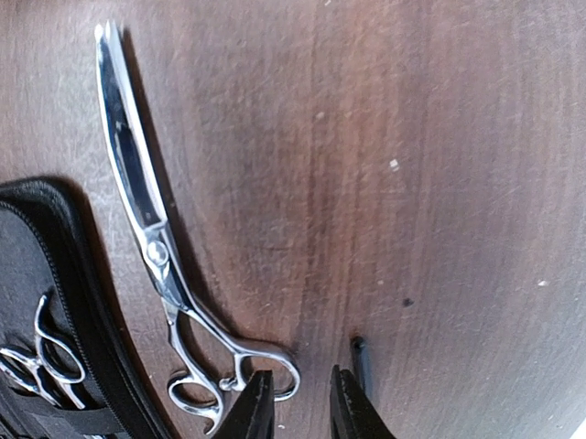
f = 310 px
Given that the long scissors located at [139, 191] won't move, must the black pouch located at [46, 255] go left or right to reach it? right
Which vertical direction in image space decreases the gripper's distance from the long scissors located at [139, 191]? up
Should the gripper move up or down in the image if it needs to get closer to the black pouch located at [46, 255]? up
